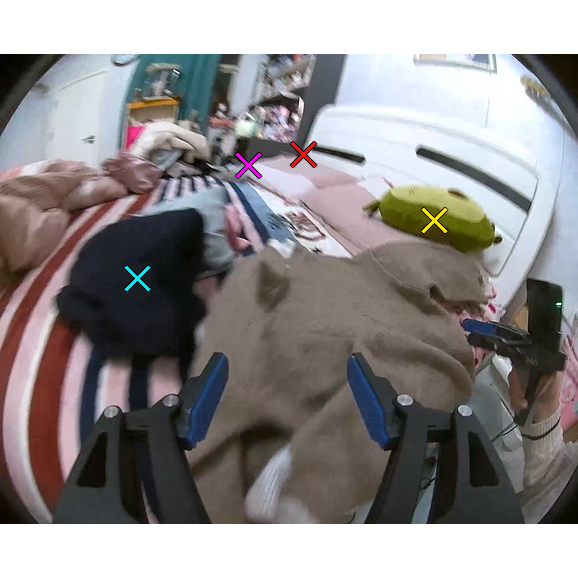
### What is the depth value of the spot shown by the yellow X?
Roughly 453 millimetres

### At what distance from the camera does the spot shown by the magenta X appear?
Roughly 1135 millimetres

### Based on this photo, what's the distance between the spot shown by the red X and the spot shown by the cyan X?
Roughly 1528 millimetres

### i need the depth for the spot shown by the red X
Roughly 1333 millimetres

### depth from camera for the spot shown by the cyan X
Roughly 206 millimetres

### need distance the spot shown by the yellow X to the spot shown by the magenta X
Roughly 1091 millimetres

